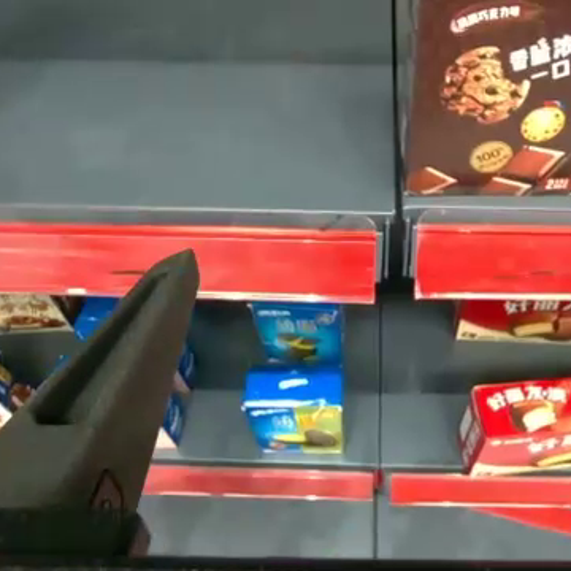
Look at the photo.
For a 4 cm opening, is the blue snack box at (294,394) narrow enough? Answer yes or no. no
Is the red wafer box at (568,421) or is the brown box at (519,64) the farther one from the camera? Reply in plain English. From the camera's viewpoint, the farther of the red wafer box at (568,421) and the brown box at (519,64) is the red wafer box.
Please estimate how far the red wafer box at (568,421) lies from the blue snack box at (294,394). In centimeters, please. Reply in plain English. The distance of the red wafer box at (568,421) from the blue snack box at (294,394) is about 26.4 cm.
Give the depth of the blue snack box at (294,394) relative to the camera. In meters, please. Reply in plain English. From where the picture was taken, the blue snack box at (294,394) is about 0.500 m away.
